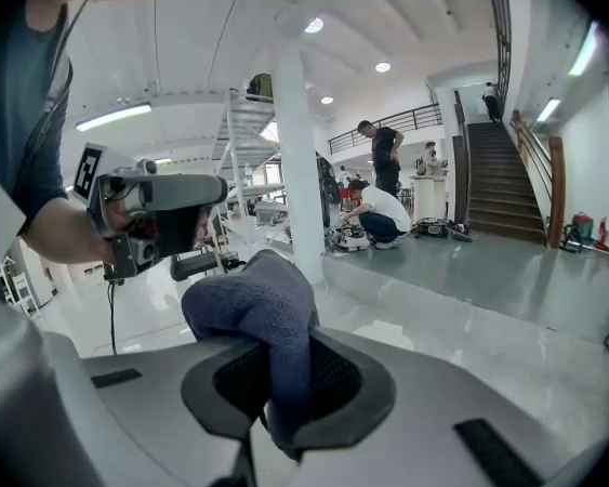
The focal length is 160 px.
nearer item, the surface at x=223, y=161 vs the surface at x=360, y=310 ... the surface at x=360, y=310
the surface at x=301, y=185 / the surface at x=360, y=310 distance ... 1.18 m
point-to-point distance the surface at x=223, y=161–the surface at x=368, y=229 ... 1.78 m
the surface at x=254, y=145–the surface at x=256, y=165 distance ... 0.77 m
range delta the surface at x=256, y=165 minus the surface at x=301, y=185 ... 0.74 m
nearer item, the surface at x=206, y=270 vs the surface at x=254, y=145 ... the surface at x=206, y=270
